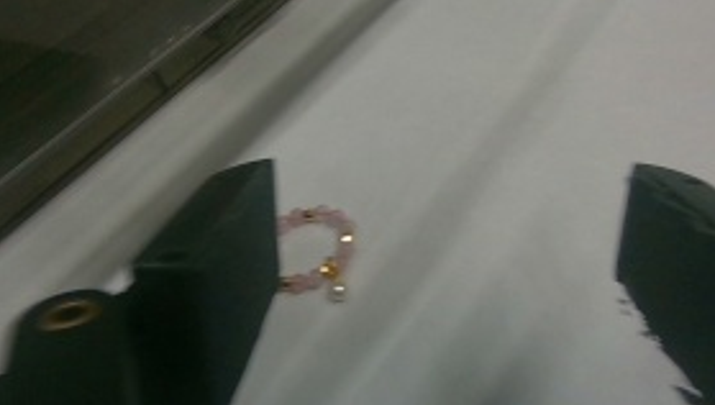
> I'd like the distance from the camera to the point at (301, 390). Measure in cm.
13.5 centimeters, roughly.
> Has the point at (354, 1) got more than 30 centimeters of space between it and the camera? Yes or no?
no
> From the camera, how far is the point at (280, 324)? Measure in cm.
I'd say 14.5 centimeters.
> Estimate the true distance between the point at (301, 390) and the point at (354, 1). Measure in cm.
About 14.5 centimeters apart.
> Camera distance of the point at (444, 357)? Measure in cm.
13.6 centimeters, roughly.
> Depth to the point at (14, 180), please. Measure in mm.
That's 162 millimeters.
